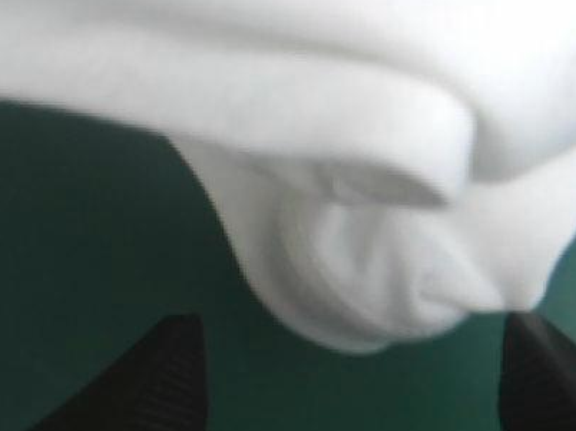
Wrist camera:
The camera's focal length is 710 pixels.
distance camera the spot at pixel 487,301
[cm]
It's about 12.3 centimeters away.
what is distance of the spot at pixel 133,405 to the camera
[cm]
It's 9.1 centimeters away.
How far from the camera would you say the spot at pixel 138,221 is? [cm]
Roughly 15.9 centimeters.
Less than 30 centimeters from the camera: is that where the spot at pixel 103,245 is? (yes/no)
Yes
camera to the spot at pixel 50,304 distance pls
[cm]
Approximately 16.8 centimeters.
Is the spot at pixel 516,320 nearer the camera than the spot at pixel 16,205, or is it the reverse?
The spot at pixel 516,320 is closer.
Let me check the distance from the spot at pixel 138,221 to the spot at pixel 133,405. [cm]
Close to 7.3 centimeters.
